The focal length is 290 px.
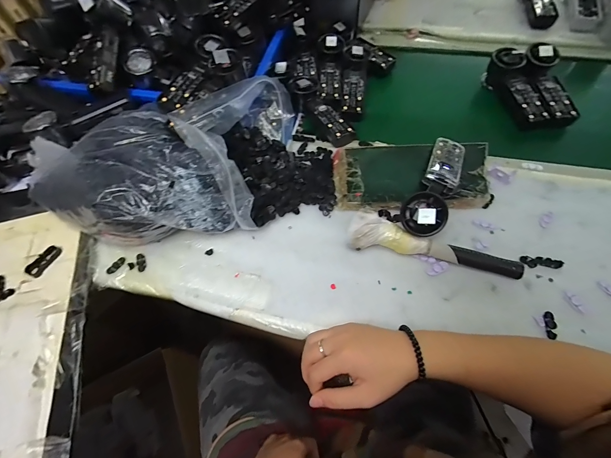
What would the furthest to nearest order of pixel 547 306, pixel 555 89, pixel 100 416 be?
pixel 100 416
pixel 555 89
pixel 547 306

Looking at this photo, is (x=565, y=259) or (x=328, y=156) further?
(x=328, y=156)

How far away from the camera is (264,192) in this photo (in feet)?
1.542

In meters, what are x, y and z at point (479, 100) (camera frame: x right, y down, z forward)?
(0.364, -0.270, 0.617)

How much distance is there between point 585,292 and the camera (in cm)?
36.7

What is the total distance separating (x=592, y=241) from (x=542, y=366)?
0.747 ft

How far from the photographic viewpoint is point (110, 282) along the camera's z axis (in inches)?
16.97

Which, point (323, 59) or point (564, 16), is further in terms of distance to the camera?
point (564, 16)

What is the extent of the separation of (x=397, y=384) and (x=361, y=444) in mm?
209

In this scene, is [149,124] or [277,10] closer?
[149,124]

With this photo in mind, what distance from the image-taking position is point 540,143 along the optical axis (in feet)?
1.825

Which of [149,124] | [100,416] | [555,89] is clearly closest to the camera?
[149,124]

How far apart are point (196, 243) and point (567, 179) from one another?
1.900 ft

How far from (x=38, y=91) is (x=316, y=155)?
1.704 ft

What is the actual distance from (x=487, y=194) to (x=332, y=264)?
250 mm

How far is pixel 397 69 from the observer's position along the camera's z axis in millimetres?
723

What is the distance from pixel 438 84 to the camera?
67.7 centimetres

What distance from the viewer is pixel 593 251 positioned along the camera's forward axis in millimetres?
386

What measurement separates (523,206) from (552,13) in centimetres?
51.1

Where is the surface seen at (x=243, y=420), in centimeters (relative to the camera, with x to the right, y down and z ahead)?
(-10.4, 32.1, 49.2)

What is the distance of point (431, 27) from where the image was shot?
683 mm

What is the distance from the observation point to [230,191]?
1.263ft

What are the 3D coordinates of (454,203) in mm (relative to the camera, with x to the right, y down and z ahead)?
(219, -38, 434)
